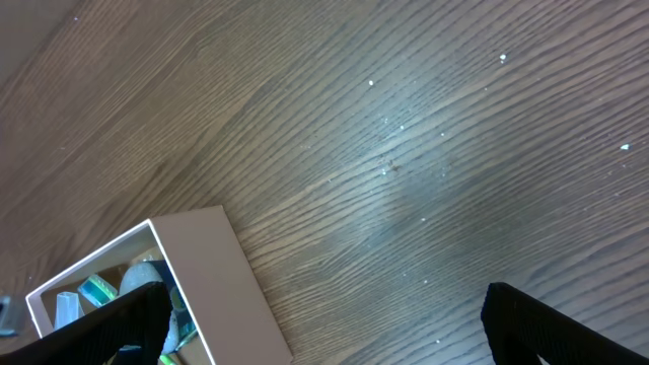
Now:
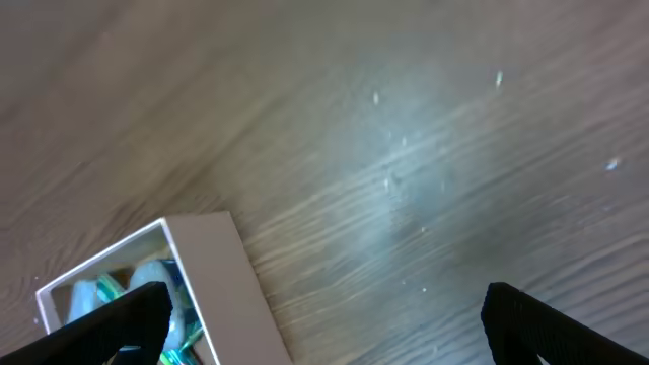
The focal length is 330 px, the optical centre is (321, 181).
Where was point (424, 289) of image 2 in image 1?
[425, 281]
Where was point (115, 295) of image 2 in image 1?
[109, 297]
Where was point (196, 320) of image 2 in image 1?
[188, 323]
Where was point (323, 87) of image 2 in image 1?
[315, 71]
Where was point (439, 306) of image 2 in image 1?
[441, 298]
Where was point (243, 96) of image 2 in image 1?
[231, 84]
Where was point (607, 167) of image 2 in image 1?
[621, 148]
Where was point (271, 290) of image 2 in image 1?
[268, 285]
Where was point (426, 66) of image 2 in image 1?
[423, 45]
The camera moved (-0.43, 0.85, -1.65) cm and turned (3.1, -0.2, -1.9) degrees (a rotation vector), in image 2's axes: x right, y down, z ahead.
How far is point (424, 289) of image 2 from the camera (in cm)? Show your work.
Match in image 1: (425, 281)
Lens distortion: small
Without the rotation = (425, 281) rotated by (-3.1, 0.2, 1.9) degrees = (424, 304)
Disparity in y = 304 − 289 = 15 px
Pixels from centre = 304 − 181 = 123 px
Depth = (focal length × move down − pixels from centre × move ahead) / disparity = (330 × 0.85 − 123 × (-1.65)) / 15 = (280.5 − (-202.95)) / 15 = 483.45 / 15 = 32.2 cm
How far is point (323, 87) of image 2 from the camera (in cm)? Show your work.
Match in image 1: (315, 71)
Lens distortion: small
Without the rotation = (315, 71) rotated by (-3.1, 0.2, 1.9) degrees = (320, 90)
Disparity in x = 320 − 323 = -3 px, too small to triangulate
Depth by eye ≈ 35.9 cm
